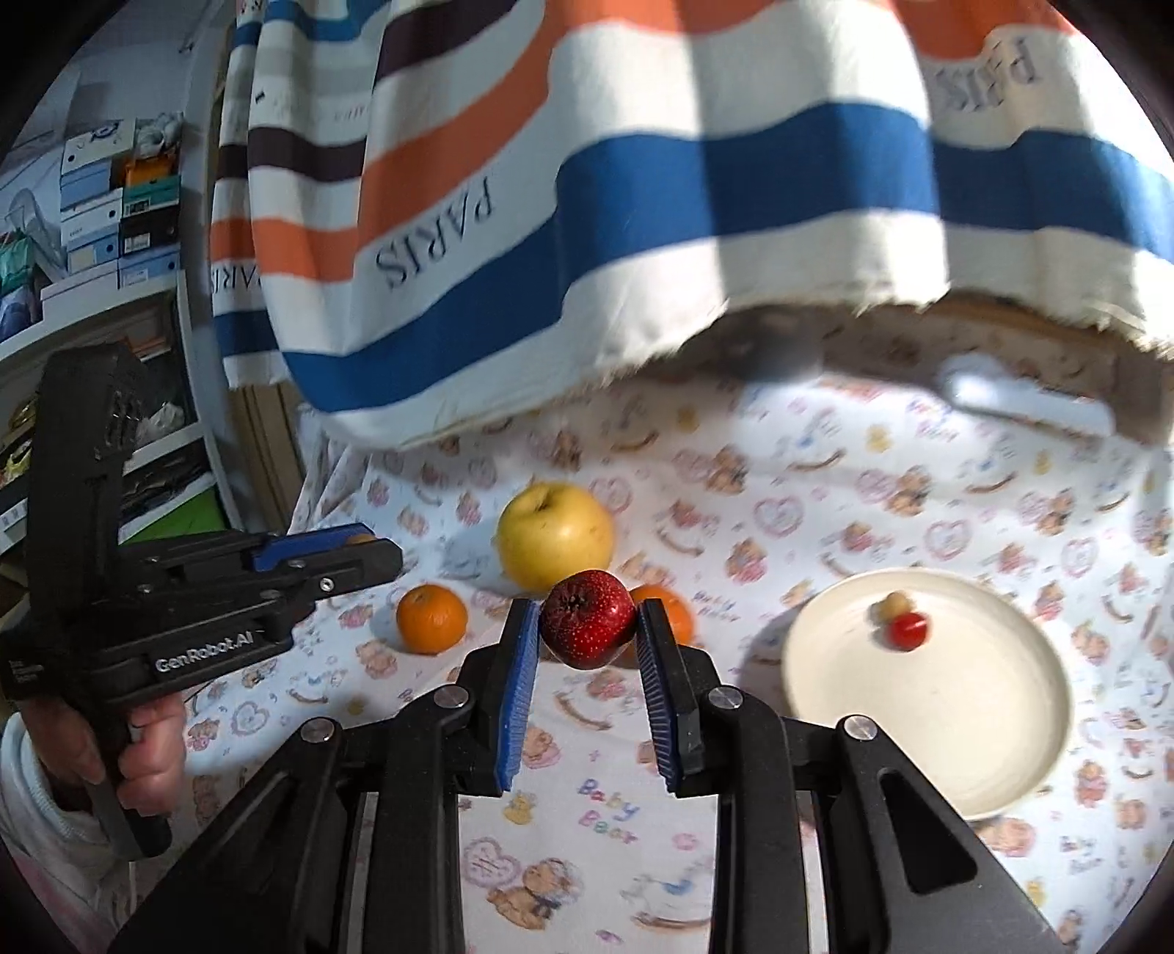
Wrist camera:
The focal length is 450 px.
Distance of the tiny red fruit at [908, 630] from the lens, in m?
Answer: 0.214 m
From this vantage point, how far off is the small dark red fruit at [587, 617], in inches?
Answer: 4.5 in
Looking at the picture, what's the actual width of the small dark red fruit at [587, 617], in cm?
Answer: 2.8 cm
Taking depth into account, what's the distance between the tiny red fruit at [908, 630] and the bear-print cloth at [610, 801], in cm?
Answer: 19.8 cm
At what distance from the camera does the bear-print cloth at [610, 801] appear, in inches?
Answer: 6.9 in
